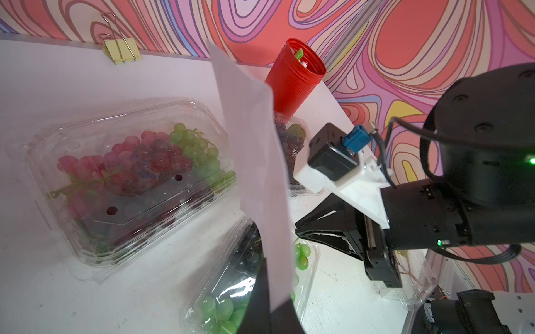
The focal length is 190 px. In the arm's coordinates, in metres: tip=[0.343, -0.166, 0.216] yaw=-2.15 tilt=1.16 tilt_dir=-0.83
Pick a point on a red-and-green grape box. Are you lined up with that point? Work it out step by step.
Red-and-green grape box: pixel (130, 179)
Where the gripper would land if lowered vertically: (189, 292)
Error right in the image: about -0.100 m
Error up in the image: about 0.100 m
Image right, in the arm's axes = (cos(yaw), sin(yaw)) = (cos(-2.15), sin(-2.15)) = (-0.547, -0.837)
Image up, in the arm's axes = (-sin(yaw), cos(yaw)) = (0.837, -0.547)
Move = error right * image right + error up * image up = -0.100 * (-0.547, -0.837) + 0.100 * (0.837, -0.547) = (0.138, 0.029) m
Target = tip + move = (0.343, -0.166) + (0.138, 0.029) = (0.481, -0.137) m
Length of the move = sqrt(0.138^2 + 0.029^2) = 0.141 m
Lined up (within 0.02 m)? 0.141 >= 0.02, so no
